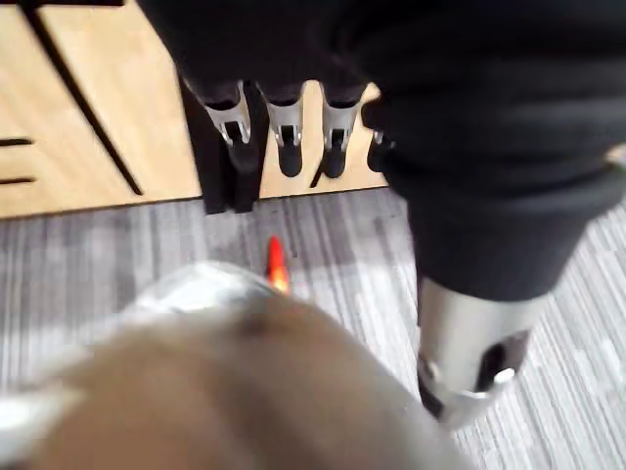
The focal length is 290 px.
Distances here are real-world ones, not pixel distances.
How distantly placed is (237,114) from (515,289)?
13.0 cm

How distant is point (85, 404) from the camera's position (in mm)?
120

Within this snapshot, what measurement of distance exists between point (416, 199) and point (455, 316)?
0.093 ft

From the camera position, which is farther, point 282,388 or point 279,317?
point 279,317

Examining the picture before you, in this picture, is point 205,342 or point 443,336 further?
point 205,342

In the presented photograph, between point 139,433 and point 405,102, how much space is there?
137 millimetres

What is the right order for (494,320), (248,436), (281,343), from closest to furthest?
(494,320) → (248,436) → (281,343)

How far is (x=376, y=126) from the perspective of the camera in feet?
0.211

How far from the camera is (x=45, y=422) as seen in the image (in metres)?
0.116

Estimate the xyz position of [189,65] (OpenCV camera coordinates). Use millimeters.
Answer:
(-37, -50, 84)

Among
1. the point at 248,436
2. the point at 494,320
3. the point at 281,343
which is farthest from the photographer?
the point at 281,343

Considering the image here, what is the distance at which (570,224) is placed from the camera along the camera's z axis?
0.051m

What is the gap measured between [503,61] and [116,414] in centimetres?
15.8

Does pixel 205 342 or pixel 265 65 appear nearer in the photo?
pixel 265 65

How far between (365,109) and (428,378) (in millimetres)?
72

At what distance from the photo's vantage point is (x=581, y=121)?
0.141 feet

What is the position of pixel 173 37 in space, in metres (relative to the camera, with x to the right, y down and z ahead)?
(-0.038, -0.053, 0.077)

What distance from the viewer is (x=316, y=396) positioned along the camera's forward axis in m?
0.119

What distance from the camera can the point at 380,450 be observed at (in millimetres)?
104

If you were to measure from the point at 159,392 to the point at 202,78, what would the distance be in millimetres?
119

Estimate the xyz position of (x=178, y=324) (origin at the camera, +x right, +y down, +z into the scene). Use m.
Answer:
(-0.075, 0.043, 0.155)

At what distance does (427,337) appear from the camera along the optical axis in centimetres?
7.8

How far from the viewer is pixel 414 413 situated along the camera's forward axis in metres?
0.119
